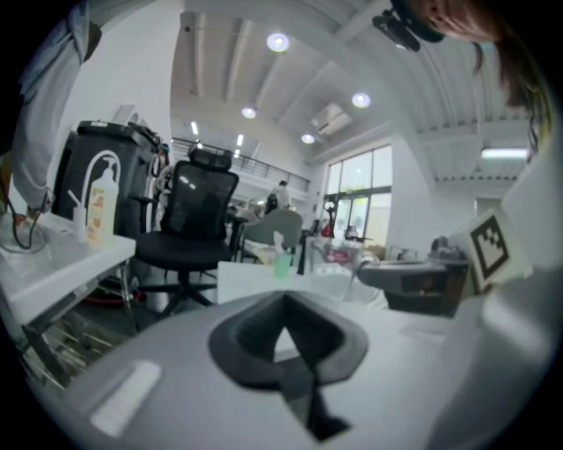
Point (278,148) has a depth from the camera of 567 cm.
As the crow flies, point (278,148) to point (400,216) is 551 cm.
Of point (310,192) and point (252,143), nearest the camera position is point (252,143).
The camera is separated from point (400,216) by 301 cm.
